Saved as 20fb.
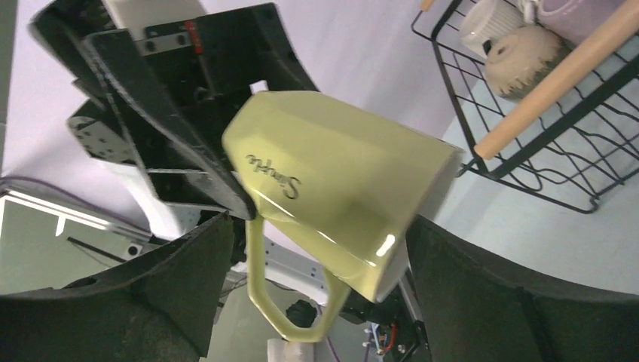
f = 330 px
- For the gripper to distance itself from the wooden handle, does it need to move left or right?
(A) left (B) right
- A
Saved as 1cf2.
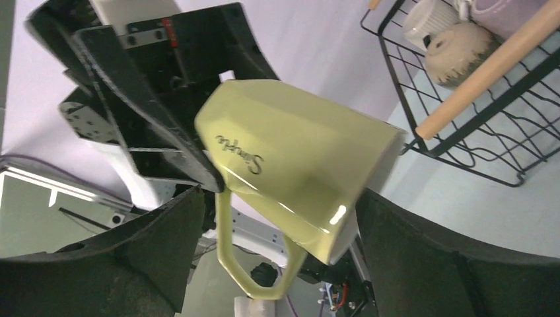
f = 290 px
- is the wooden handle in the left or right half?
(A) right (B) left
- A
